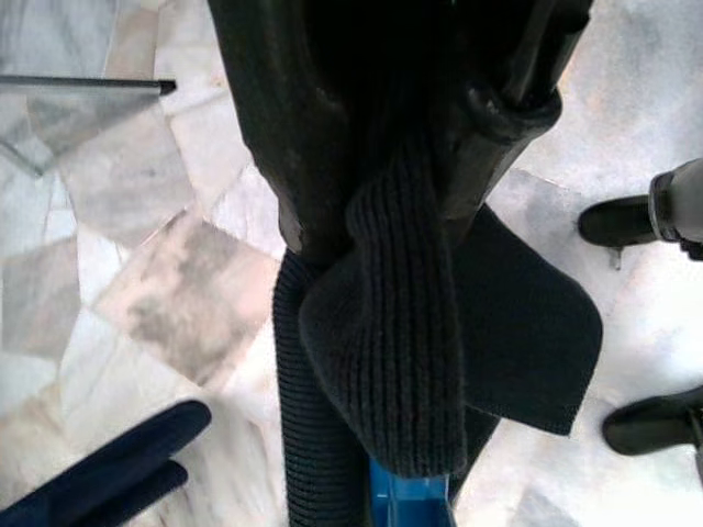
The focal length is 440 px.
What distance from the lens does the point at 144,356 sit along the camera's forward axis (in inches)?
35.43

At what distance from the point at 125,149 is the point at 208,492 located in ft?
2.36

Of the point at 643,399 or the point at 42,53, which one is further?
the point at 42,53

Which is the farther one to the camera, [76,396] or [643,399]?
[76,396]

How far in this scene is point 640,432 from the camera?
23.07 inches

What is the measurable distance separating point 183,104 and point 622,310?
86.3 cm

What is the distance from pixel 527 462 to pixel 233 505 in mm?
548

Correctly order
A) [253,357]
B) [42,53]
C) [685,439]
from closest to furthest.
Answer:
[685,439] → [253,357] → [42,53]

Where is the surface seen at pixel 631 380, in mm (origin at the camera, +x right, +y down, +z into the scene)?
(403, 160, 625)

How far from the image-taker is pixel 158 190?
0.89 meters

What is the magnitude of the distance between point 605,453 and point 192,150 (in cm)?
88.6

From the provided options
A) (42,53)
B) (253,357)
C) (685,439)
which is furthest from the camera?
(42,53)

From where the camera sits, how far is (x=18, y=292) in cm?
101.7

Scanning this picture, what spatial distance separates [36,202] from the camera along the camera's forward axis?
997 millimetres

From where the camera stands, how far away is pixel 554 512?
0.66 meters

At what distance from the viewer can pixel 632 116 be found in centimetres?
62.6

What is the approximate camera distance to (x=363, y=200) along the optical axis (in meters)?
0.06

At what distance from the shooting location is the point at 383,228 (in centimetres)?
5.7

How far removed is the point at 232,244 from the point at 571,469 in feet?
2.25

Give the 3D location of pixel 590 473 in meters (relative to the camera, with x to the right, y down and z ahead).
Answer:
(0.354, 0.302, 0.641)

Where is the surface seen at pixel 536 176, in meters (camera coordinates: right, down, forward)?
(0.280, -0.142, 0.660)

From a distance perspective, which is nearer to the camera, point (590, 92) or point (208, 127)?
point (590, 92)

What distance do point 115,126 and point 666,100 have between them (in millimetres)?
1000
